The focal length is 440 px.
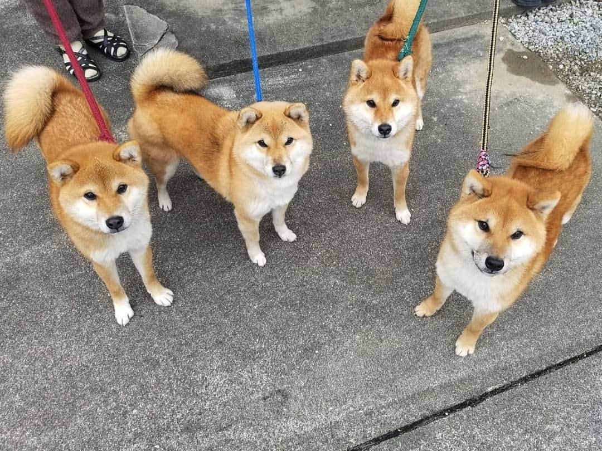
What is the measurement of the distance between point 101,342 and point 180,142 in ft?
4.33

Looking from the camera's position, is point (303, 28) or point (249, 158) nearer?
point (249, 158)

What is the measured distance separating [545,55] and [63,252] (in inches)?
187

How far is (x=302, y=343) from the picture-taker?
2.65 meters

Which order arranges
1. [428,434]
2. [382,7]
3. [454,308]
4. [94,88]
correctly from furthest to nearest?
[382,7], [94,88], [454,308], [428,434]

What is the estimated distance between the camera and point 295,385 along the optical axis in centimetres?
248

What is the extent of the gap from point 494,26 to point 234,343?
8.15 feet

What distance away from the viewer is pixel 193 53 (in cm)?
427

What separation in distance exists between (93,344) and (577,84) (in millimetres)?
4668

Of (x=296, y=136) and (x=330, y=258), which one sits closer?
(x=296, y=136)

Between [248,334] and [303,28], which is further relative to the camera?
[303,28]

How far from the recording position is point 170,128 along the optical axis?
109 inches

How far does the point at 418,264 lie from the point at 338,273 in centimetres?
56

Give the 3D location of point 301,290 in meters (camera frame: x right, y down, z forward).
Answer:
(0.00, 0.43, 2.89)

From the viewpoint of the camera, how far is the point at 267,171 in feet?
7.83

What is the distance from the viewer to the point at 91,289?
285cm

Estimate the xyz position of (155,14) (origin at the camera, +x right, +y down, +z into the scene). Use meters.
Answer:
(-1.54, -2.24, 4.63)

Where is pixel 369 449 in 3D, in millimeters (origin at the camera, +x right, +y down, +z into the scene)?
(356, 1157, 2258)

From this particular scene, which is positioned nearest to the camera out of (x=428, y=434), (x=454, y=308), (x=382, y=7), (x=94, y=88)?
(x=428, y=434)

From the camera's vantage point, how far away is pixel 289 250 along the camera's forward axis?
10.2ft

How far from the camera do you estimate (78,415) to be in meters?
2.36

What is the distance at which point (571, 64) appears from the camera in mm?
4352

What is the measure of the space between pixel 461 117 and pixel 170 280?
287 centimetres
